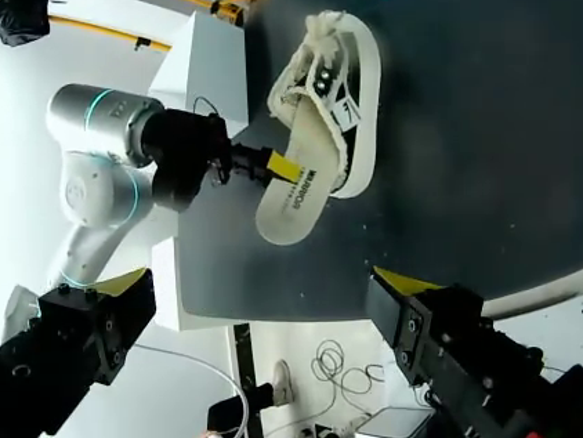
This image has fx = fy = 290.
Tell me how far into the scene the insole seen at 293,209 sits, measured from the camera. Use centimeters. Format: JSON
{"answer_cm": 31.7}
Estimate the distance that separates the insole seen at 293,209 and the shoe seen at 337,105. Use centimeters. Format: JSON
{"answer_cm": 12.4}
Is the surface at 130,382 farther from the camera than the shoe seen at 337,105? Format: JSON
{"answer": true}
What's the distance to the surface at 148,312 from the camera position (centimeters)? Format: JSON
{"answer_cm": 10.4}
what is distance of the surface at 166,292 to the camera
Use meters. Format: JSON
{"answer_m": 1.301}
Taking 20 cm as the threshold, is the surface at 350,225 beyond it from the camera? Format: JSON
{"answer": true}
